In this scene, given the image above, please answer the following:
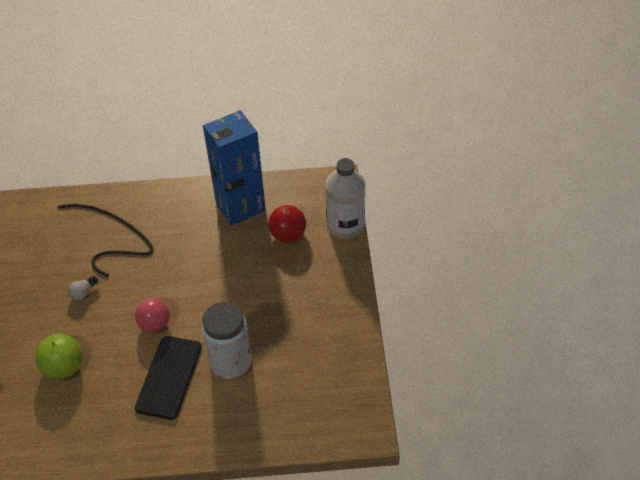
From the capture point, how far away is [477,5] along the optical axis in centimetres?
311.3

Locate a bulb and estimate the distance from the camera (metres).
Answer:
(81, 288), 1.503 metres

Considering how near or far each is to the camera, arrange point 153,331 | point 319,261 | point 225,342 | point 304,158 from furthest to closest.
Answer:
point 304,158 → point 319,261 → point 153,331 → point 225,342

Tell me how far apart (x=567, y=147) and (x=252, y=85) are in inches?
39.56

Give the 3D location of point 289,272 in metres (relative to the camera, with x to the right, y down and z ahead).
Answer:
(-0.053, 0.057, 1.552)

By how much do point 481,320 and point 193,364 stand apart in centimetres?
105.7

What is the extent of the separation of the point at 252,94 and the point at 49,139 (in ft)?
2.113

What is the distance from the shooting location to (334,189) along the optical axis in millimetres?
1514

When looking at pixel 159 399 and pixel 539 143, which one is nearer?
pixel 159 399

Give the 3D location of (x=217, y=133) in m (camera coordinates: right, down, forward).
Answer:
(-0.171, -0.177, 1.484)

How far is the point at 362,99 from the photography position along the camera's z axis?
2.822 meters

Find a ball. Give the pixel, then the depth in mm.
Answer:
[152, 315], 1439 mm

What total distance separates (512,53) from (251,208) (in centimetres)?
163.2

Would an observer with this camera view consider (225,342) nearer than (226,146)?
Yes

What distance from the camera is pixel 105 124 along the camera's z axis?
2.776 metres

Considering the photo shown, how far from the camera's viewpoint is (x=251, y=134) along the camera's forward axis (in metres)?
1.482

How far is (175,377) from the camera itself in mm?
1415

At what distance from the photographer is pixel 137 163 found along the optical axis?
2.667 m

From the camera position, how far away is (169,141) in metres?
2.723
